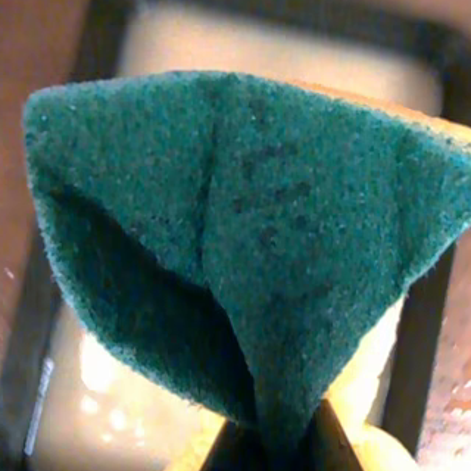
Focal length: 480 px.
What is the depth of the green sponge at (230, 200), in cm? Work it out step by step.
True size ≈ 5.2 cm
Opposite edges: (119, 358), (307, 92)
Size in the image = √((307 − 119)² + (358 − 92)²) = 326 px
Depth = focal length × true size / size in the image = 480 × 5.2 / 326 = 7.7 cm
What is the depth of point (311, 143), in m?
0.076
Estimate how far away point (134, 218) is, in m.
0.076
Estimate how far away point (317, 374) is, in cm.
7.5
